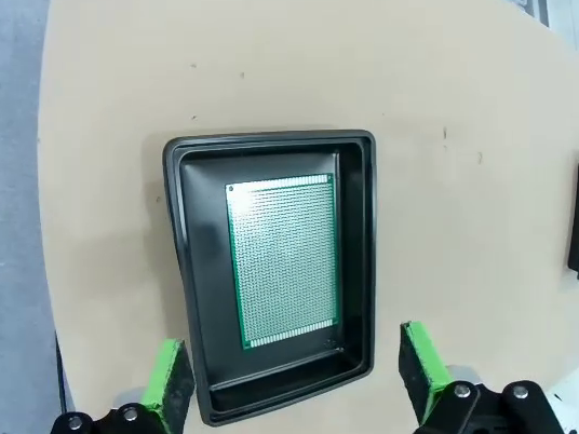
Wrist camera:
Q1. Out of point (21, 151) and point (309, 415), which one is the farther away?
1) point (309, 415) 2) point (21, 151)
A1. 2)

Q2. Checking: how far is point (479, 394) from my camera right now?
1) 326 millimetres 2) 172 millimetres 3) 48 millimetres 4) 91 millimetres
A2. 4)

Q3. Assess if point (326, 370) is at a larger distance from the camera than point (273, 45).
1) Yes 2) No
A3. 1)

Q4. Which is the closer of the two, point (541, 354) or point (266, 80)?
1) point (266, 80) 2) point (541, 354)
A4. 1)

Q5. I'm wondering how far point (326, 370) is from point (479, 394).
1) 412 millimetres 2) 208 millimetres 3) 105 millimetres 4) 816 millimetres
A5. 2)

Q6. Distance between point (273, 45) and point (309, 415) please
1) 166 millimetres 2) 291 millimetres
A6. 2)

